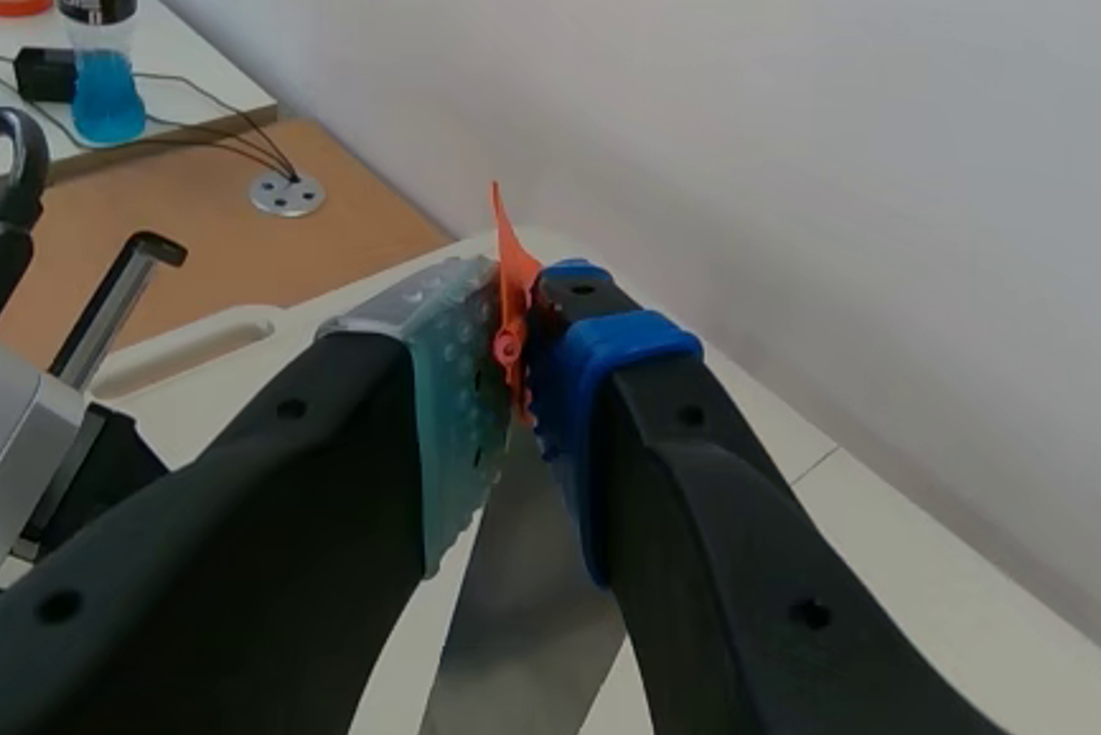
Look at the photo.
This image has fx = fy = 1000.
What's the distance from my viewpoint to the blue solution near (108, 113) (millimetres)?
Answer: 992 mm.
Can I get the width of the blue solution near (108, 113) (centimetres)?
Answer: 5.9 cm.
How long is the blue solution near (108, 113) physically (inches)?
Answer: 3.6 in.
